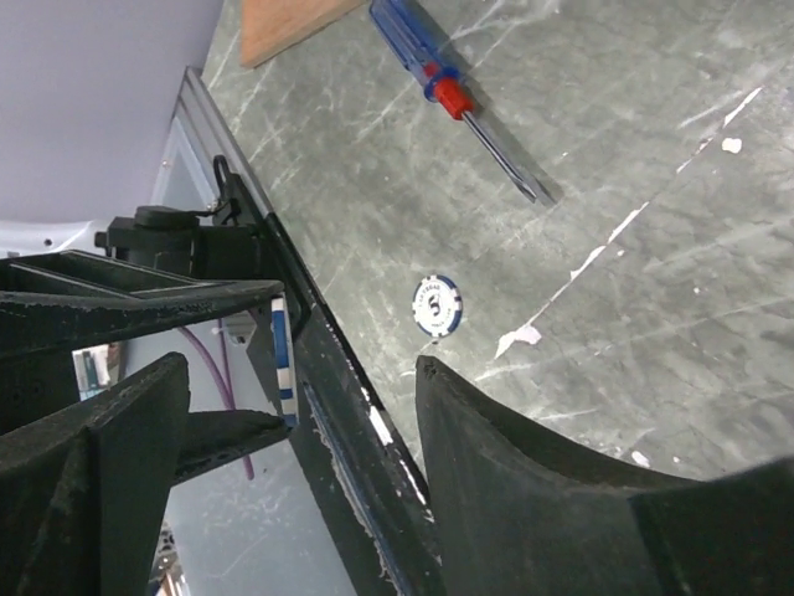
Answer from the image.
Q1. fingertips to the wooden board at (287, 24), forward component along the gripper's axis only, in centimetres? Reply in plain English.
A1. The forward distance from the fingertips along the gripper's pointing direction to the wooden board at (287, 24) is 39.7 centimetres.

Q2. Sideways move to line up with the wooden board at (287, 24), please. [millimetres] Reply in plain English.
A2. The lateral shift required before the jaws line up with the wooden board at (287, 24) is 25 millimetres to the left.

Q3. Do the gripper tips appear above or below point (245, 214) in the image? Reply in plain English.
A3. In the image, the gripper tips are below point (245, 214).

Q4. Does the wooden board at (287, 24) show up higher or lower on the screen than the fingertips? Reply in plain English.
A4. In the 2D image, the wooden board at (287, 24) appears higher than the fingertips.

